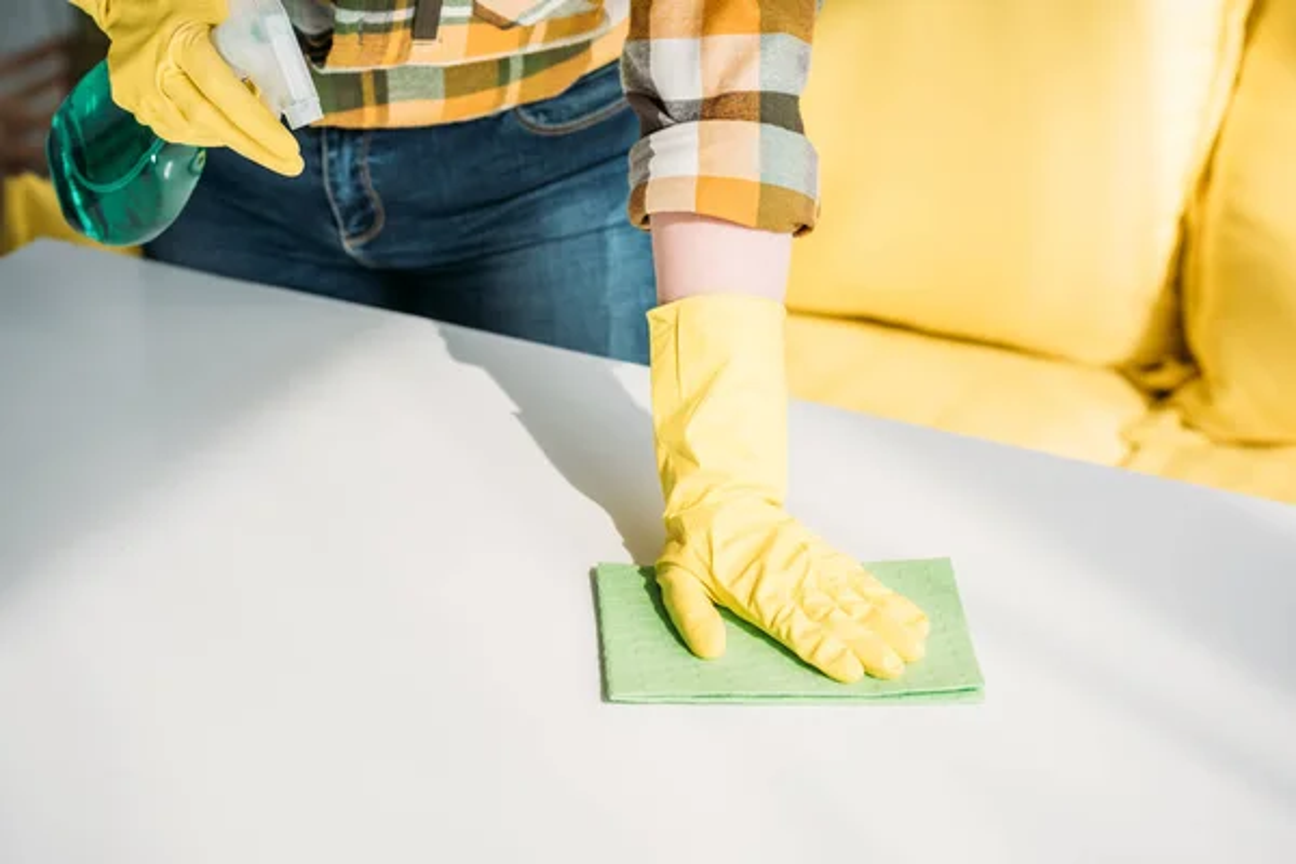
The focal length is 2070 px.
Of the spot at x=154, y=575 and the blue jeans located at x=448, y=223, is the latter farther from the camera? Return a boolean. True
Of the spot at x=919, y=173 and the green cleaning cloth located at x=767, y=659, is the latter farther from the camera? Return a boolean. False
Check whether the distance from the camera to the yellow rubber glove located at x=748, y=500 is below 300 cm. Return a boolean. True
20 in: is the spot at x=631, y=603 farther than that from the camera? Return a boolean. True
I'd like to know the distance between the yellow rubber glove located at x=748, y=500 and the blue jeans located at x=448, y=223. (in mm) 359 mm.
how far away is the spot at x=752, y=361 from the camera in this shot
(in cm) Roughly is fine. 120 cm.
